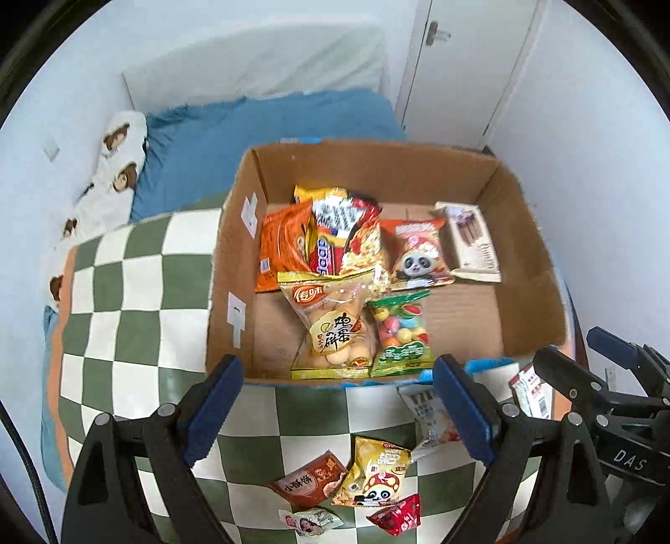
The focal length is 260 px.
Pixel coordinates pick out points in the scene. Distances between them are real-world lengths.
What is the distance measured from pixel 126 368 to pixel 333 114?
122.4 cm

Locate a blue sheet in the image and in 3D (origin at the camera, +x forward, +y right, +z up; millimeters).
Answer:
[268,130], at (955, -303, 681)

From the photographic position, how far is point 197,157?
2.877 ft

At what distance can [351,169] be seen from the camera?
0.292 m

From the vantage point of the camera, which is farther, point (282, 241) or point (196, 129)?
point (196, 129)

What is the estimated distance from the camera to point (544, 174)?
1202mm

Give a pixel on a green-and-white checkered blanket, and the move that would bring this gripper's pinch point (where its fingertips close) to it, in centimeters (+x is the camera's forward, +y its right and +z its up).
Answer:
(138, 276), offset (14.3, -27.1, 4.6)

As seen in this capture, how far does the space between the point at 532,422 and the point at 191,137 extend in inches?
54.56

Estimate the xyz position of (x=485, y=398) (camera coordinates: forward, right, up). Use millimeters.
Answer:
(73, 52, -40)

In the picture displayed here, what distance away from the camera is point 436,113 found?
4.742 ft

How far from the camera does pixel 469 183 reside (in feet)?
0.996

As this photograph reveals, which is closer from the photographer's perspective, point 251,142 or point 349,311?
point 349,311

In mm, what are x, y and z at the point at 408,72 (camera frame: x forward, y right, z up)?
(1139, 443, 1323)

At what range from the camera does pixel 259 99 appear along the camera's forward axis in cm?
107.1

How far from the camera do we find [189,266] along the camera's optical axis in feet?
0.931

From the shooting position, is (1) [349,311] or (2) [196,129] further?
(2) [196,129]

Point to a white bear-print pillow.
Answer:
[113,168]

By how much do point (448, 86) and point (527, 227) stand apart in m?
1.689

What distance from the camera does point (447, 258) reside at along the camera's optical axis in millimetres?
300

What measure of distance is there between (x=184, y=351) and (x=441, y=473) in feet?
1.122
